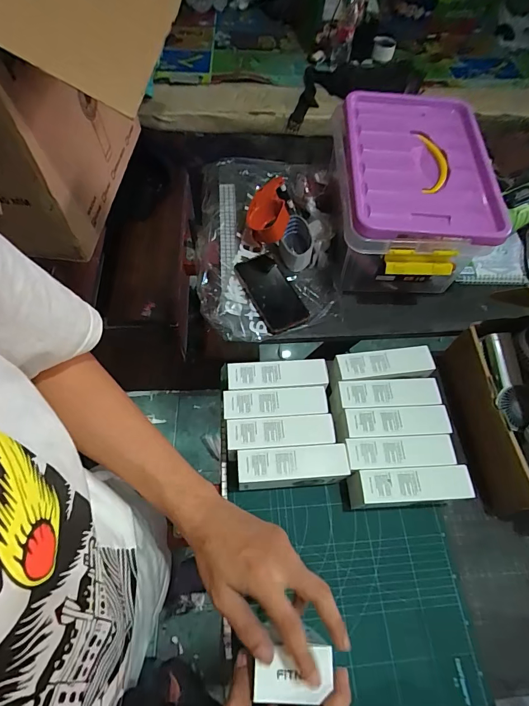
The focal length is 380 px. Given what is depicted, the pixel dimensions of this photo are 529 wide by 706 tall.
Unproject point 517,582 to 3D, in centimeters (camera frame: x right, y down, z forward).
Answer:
(33.8, 30.7, 50.9)

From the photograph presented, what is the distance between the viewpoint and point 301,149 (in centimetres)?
132.4

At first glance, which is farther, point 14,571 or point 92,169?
point 92,169

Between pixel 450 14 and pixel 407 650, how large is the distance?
2.072 m

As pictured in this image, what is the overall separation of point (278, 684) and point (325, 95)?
1489 millimetres

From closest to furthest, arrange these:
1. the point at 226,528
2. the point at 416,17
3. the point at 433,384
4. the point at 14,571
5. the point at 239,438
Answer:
the point at 14,571
the point at 226,528
the point at 239,438
the point at 433,384
the point at 416,17

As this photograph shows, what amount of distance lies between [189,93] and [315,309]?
107.6 centimetres

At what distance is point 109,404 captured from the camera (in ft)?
1.280

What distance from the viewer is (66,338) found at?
0.330 metres

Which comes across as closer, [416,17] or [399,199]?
[399,199]

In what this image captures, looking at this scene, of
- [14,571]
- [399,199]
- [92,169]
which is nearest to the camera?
[14,571]

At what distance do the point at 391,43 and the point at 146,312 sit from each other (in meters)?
1.306

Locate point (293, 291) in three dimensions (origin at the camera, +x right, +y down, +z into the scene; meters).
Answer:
(0.055, -0.117, 0.719)

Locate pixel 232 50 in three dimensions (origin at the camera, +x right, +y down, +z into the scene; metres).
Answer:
(-0.123, -1.177, 1.480)

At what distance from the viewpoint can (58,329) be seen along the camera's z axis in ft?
1.043

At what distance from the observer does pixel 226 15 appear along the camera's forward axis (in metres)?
1.469

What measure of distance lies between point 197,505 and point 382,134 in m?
0.686

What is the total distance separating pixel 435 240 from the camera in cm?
57.7

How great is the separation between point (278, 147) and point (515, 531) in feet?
4.250

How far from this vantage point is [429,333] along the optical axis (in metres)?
0.690

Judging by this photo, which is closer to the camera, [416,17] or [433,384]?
[433,384]

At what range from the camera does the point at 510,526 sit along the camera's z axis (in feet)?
1.765

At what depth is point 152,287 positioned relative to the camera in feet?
3.825
